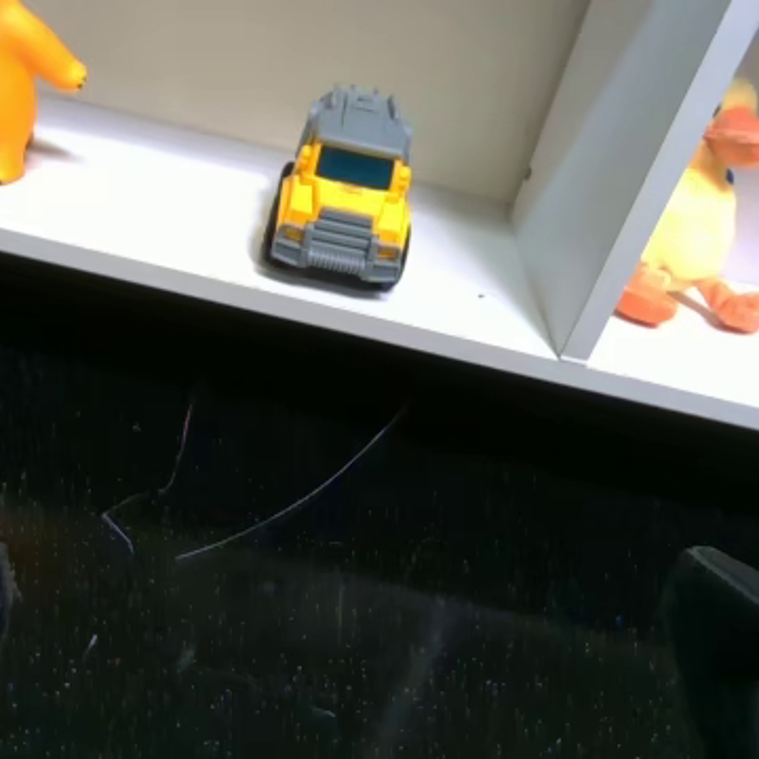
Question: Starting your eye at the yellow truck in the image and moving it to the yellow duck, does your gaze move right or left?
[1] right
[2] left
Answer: [1] right

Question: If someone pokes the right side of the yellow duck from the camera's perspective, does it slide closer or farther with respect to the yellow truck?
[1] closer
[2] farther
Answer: [1] closer

